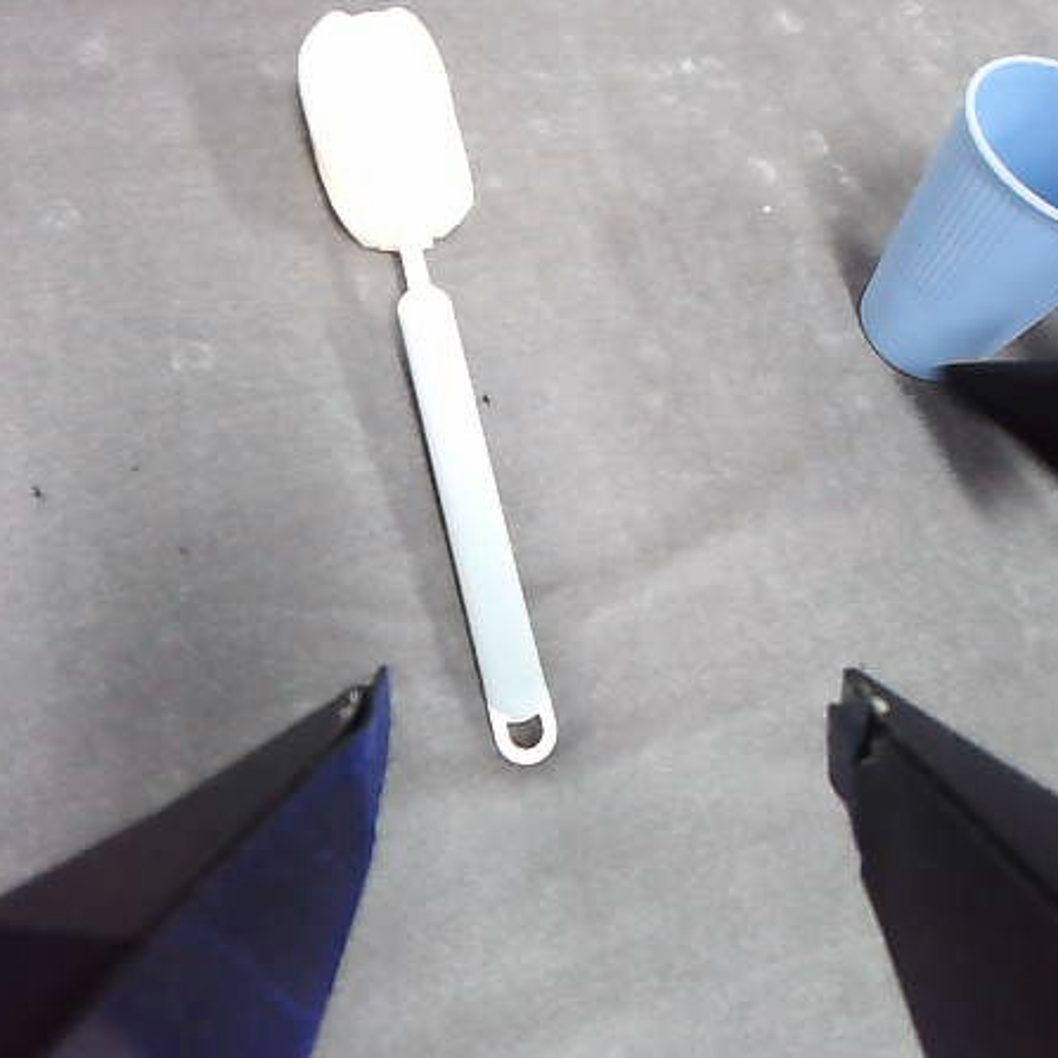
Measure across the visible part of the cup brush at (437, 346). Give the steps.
True size ≈ 26.9 cm
Edges: (355, 16), (541, 760)
Size in the image = sqrt((541 - 355)^2 + (760 - 16)^2) = 767 px
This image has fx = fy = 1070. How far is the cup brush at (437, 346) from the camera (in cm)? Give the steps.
Distance = focal length * true size / size in the image = 1070 * 26.9 / 767 = 37.5 cm
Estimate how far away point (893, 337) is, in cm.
44.2
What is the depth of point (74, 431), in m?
0.343
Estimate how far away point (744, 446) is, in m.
0.410
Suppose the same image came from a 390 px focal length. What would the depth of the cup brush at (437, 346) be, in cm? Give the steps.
Distance = focal length * true size / size in the image = 390 * 26.9 / 767 = 13.7 cm
